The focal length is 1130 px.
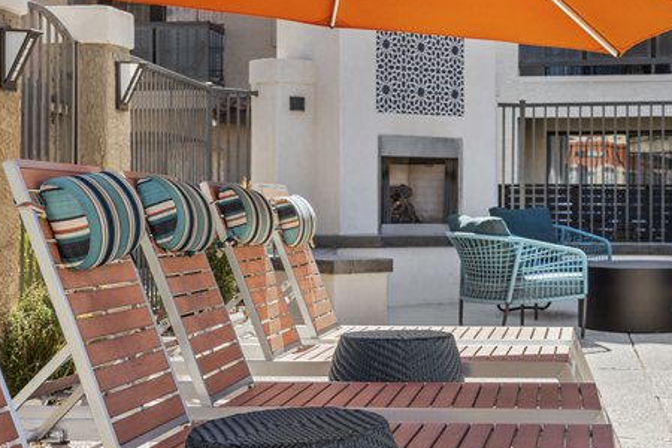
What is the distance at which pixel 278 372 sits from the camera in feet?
15.5

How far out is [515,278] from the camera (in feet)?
29.2

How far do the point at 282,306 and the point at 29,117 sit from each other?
7.85 ft

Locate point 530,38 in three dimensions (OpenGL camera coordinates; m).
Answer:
(1.01, 0.97, -5.85)

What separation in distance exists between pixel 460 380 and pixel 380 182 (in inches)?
295

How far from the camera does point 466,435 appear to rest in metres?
3.00

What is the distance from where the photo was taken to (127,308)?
3.44 metres

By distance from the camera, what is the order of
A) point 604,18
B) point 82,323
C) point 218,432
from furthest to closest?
1. point 604,18
2. point 82,323
3. point 218,432

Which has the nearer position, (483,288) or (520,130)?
(483,288)

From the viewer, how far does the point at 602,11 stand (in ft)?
17.4

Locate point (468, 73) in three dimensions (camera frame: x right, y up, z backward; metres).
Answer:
(1.45, 1.65, -12.36)

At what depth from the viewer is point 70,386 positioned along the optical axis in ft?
13.5

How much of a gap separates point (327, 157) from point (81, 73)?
4.34m

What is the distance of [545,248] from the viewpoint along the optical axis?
896cm

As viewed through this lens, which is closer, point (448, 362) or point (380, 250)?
point (448, 362)

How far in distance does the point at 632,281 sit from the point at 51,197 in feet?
20.9

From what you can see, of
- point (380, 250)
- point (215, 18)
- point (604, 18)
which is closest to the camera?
point (604, 18)

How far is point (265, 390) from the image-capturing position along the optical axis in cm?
398

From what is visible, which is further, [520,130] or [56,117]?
[520,130]

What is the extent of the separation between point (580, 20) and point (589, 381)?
200 centimetres

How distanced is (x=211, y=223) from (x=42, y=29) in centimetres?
345

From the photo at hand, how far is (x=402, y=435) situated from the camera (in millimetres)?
3020

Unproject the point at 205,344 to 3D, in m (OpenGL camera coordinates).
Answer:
(-0.46, -0.43, -4.00)
